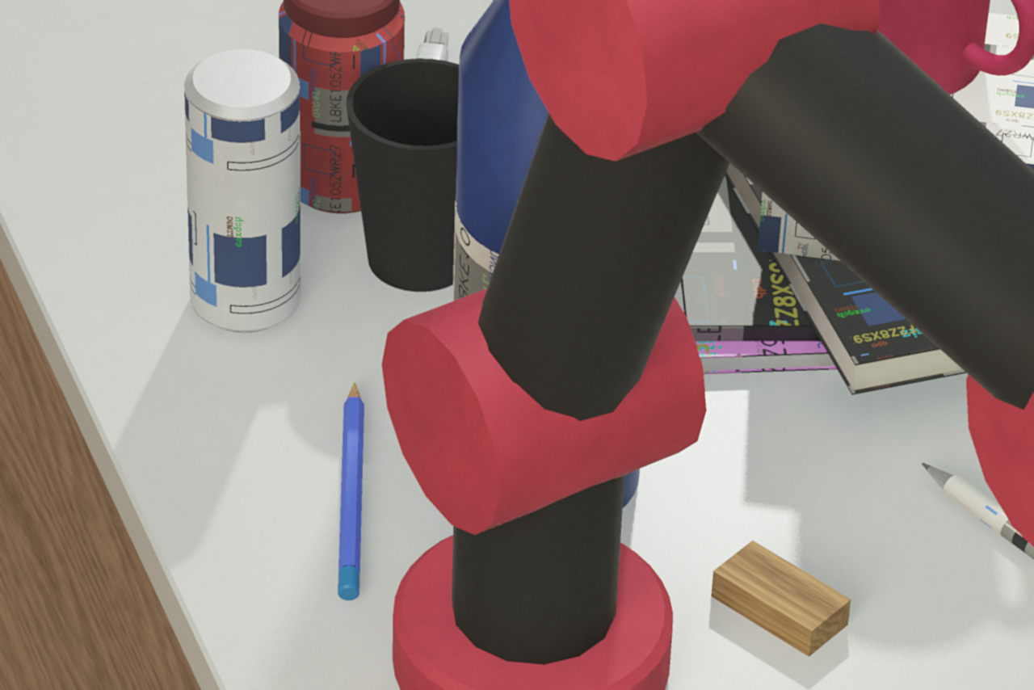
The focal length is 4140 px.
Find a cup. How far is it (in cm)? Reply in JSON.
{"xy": [407, 170], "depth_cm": 194.0}
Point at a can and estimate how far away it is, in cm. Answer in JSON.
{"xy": [243, 189], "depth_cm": 191.1}
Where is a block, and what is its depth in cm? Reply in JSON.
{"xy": [780, 598], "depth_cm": 182.0}
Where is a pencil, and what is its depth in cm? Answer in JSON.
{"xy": [350, 497], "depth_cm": 187.2}
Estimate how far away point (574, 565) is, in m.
1.724
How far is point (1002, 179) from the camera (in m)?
1.481
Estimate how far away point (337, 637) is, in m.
1.815
